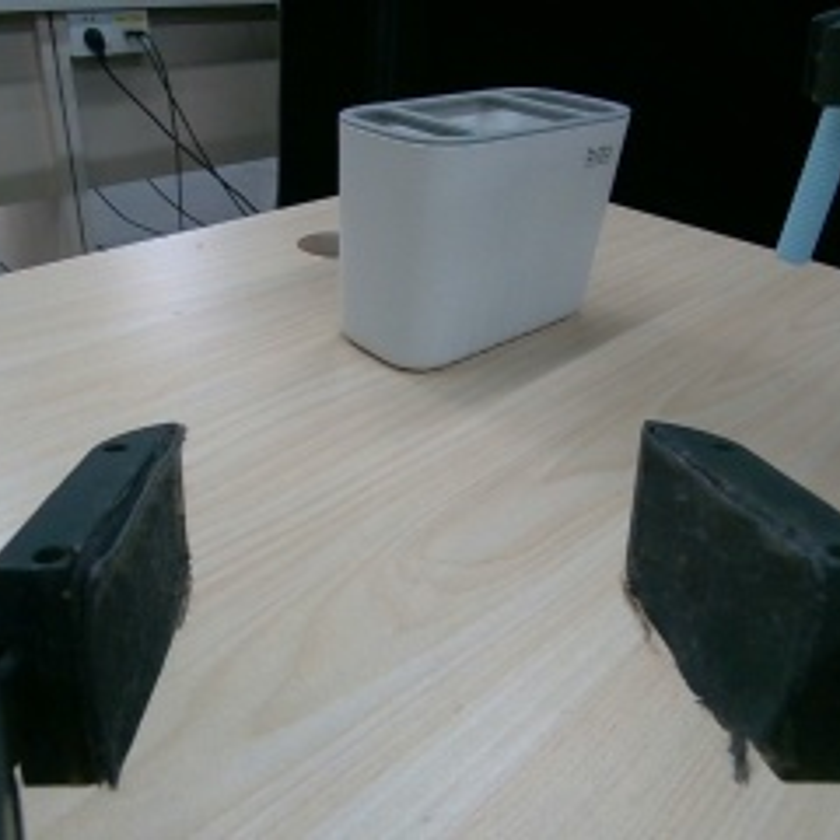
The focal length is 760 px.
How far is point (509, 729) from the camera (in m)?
0.21
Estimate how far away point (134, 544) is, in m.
0.08
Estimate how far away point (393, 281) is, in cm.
35.1
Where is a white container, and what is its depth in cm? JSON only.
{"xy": [477, 169], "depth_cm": 32.0}
